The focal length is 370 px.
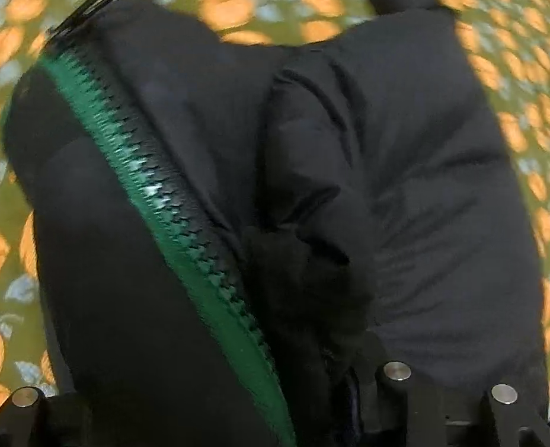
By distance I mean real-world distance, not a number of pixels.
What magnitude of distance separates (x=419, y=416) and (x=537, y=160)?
400 mm

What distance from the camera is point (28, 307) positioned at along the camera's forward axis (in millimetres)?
173

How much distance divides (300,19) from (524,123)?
285 millimetres

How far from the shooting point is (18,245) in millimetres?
179

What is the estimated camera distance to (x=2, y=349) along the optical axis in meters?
0.162

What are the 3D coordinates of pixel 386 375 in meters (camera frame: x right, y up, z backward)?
(0.027, -0.036, -0.079)

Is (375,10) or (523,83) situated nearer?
(375,10)

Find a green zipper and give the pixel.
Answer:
[169, 220]

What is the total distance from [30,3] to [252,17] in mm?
192

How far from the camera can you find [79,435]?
62mm

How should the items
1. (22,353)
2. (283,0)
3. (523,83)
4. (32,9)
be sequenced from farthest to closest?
(523,83)
(283,0)
(32,9)
(22,353)

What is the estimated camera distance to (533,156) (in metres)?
0.334

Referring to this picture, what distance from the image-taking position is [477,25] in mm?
360

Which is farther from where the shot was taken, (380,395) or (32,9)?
(32,9)

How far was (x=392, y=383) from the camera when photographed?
7.6cm

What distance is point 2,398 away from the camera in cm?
15.4

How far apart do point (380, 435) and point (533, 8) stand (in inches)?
26.65

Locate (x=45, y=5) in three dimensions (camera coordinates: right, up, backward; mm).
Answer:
(-184, 175, -213)
